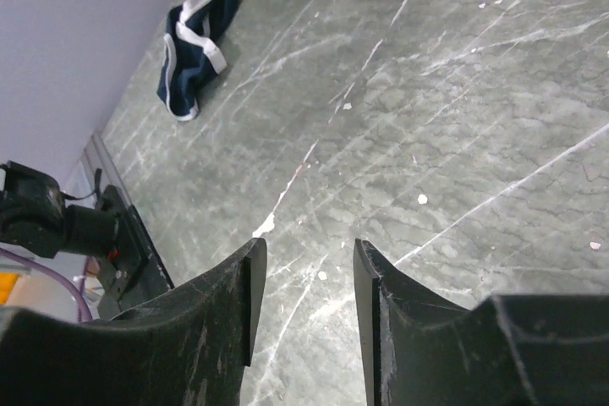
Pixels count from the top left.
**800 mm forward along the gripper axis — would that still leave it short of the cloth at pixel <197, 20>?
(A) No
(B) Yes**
(A)

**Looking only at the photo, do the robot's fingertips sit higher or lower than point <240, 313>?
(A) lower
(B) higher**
(B)

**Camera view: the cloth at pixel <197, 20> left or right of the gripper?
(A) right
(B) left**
(B)

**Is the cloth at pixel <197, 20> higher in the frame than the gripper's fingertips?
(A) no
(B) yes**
(B)

